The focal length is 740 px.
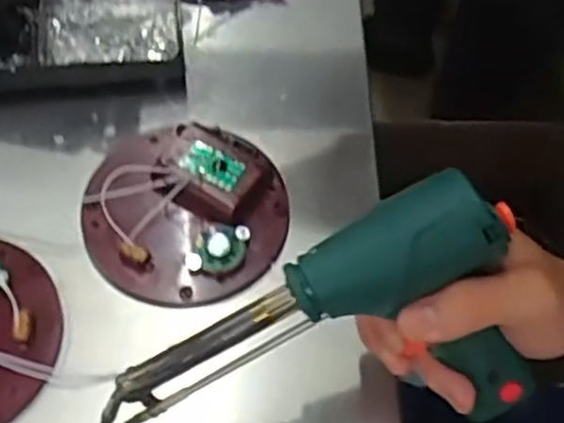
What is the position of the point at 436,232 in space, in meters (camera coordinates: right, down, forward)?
(0.062, 0.009, 0.296)

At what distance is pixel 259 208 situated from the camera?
1.529ft

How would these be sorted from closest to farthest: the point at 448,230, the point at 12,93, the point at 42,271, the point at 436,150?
the point at 448,230, the point at 42,271, the point at 12,93, the point at 436,150

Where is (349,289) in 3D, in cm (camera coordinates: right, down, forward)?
(2.8, 3.2, 30.4)

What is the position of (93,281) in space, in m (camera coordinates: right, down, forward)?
(-0.110, 0.041, 0.437)

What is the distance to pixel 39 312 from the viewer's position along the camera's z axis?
42.2 cm

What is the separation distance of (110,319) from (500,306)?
8.85 inches

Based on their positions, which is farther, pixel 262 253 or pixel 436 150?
pixel 436 150

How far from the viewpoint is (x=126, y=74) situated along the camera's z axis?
502 millimetres

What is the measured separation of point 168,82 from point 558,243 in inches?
24.94

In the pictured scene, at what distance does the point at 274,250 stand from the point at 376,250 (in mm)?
157

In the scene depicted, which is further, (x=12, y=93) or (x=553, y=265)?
(x=12, y=93)

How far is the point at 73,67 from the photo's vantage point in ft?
1.62

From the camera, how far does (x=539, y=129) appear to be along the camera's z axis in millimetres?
961

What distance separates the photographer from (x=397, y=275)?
0.30m

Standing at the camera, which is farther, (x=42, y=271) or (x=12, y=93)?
(x=12, y=93)

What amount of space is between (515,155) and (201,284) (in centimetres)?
61.1

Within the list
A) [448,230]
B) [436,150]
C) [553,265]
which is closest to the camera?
[448,230]

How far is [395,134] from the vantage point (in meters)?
0.92

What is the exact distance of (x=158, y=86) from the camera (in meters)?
0.52

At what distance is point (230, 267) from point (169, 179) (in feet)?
0.21

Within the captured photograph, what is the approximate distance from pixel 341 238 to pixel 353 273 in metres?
0.02

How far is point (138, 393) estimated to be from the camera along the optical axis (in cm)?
31.4
